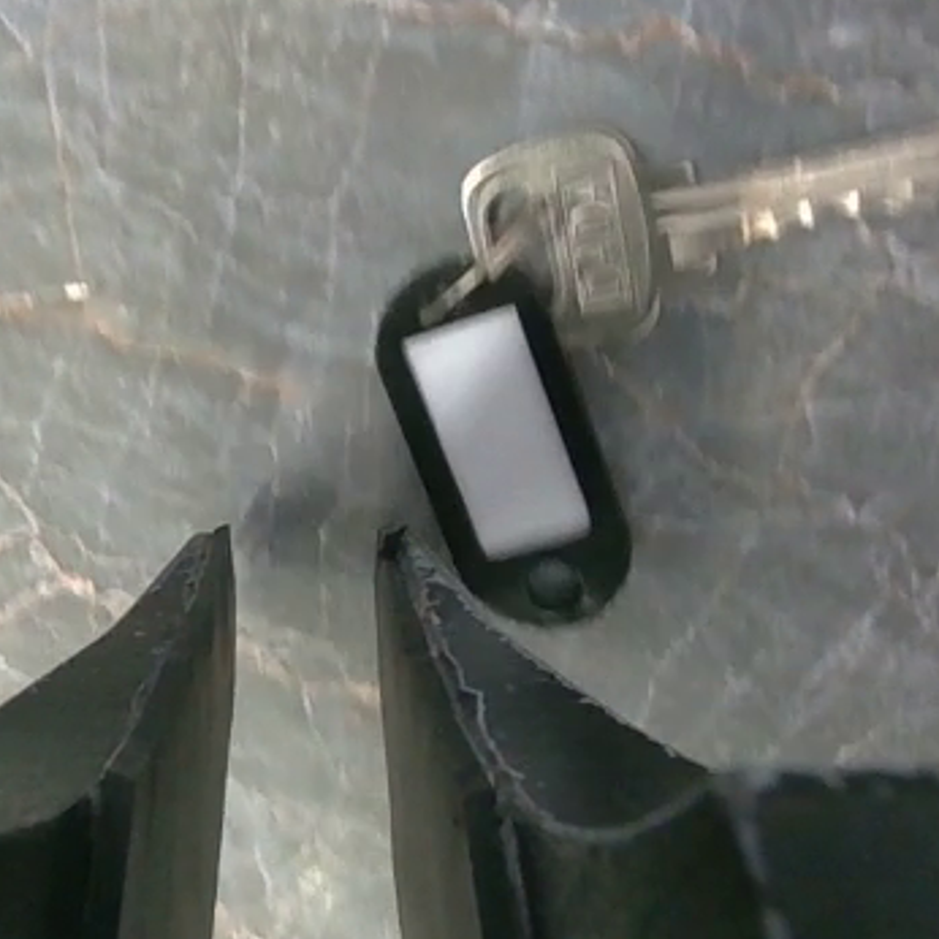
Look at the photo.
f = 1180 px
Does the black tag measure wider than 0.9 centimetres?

Yes

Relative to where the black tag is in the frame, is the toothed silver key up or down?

Up

